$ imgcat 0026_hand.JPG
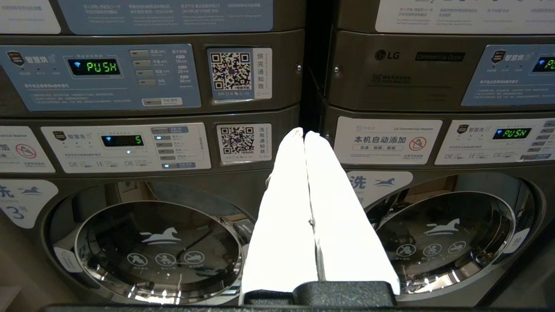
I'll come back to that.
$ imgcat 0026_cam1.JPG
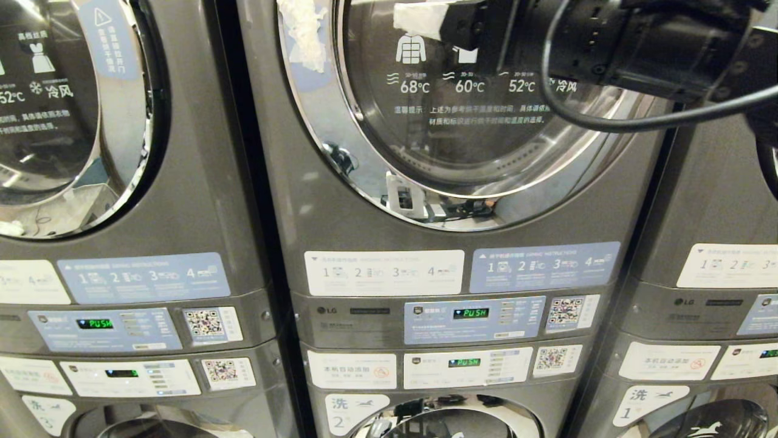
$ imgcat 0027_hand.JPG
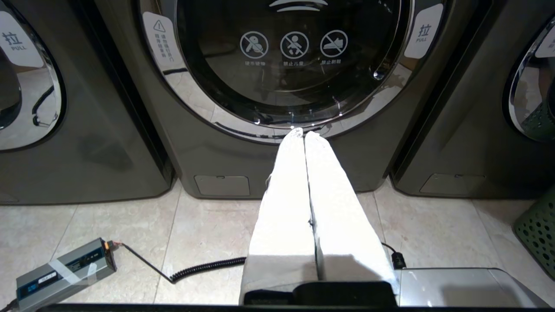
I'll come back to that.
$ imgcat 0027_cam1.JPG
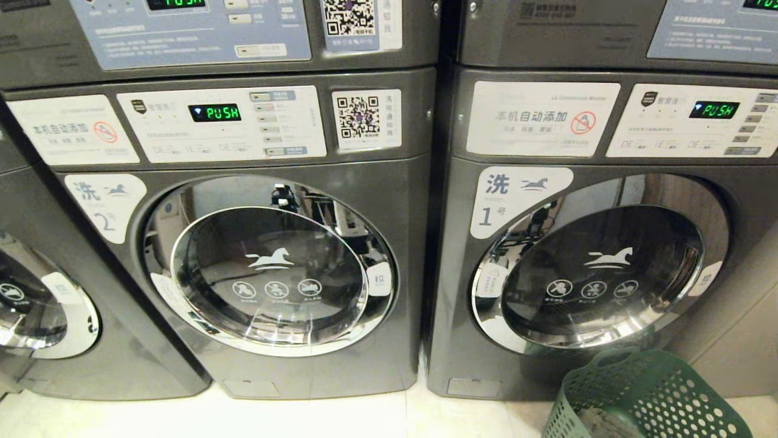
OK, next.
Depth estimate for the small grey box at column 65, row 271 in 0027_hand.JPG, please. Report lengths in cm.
About 76.7 centimetres.
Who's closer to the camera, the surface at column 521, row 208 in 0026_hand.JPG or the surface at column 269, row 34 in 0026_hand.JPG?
Closer: the surface at column 269, row 34 in 0026_hand.JPG
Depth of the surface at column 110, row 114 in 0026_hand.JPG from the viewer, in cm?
I'd estimate 48.1 centimetres.
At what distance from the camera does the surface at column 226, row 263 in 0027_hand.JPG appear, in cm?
It's about 82.3 centimetres away.
